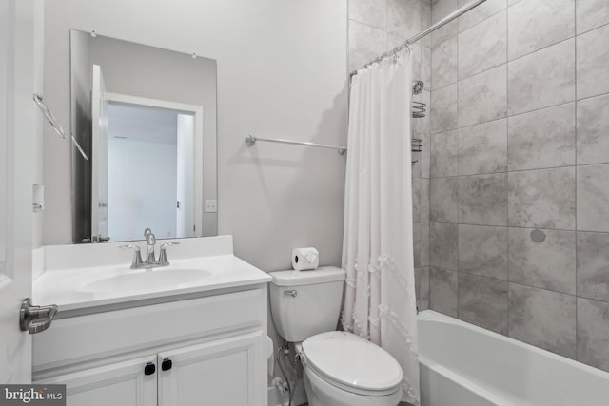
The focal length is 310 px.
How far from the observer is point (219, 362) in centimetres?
112

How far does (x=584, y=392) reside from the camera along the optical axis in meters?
1.46

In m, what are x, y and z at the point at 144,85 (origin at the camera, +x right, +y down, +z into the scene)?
(-0.76, -0.56, 1.48)

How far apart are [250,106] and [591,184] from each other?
1.76 m

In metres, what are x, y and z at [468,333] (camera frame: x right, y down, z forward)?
(1.04, 0.83, 1.97)

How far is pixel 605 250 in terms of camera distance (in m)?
1.47

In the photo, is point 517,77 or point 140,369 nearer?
point 140,369

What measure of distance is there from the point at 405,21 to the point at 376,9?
0.92 feet

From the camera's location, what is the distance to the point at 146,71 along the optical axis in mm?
1472

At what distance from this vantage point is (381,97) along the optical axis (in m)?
1.65

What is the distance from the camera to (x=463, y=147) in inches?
83.2

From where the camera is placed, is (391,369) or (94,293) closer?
(94,293)

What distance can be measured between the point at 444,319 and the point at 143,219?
1.98m

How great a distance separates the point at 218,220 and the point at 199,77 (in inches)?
28.9

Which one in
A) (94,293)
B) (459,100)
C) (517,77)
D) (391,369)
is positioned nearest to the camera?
(94,293)

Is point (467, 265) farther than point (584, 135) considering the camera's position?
Yes

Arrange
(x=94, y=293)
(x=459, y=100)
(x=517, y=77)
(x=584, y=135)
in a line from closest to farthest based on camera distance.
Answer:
(x=94, y=293) → (x=584, y=135) → (x=517, y=77) → (x=459, y=100)

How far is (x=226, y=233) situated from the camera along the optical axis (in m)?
1.65

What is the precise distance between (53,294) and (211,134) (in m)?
0.95

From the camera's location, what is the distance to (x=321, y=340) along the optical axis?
5.15 feet

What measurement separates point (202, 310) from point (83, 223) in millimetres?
715

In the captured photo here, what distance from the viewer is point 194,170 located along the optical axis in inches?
62.1

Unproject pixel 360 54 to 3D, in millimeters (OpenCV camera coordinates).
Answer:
(366, -977, 2047)
